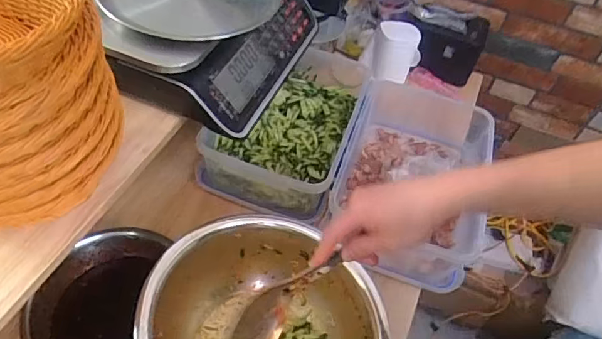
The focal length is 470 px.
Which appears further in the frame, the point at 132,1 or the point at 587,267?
the point at 587,267

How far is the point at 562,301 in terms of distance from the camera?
1.120 m

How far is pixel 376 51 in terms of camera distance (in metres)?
1.063

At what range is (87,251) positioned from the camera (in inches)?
27.25

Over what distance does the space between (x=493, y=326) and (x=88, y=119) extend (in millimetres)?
1246

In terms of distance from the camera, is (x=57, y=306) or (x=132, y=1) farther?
(x=57, y=306)

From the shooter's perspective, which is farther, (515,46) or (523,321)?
(523,321)

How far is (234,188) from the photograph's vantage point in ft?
2.734

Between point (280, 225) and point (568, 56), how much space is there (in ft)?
2.634

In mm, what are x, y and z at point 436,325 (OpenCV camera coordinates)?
(376, 434, 1342)

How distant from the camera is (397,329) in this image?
79.0 centimetres

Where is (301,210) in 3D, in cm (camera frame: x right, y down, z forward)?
(-0.1, 7.3, 83.6)

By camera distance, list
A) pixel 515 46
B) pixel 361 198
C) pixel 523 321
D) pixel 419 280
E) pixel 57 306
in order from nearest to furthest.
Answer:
pixel 361 198, pixel 57 306, pixel 419 280, pixel 515 46, pixel 523 321

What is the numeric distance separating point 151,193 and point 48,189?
42.2 centimetres

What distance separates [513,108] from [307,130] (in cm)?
59.3

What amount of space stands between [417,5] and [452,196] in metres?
0.750

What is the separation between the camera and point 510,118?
1222 mm

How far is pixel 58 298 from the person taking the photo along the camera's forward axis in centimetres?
66.8

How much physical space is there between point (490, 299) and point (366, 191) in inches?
38.64

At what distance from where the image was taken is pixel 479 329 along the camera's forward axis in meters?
1.342

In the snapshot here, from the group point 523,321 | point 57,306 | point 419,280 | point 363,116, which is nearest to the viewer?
point 57,306

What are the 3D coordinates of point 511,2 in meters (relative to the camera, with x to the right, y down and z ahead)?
(0.451, -0.359, 1.029)

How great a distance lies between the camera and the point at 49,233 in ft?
1.610
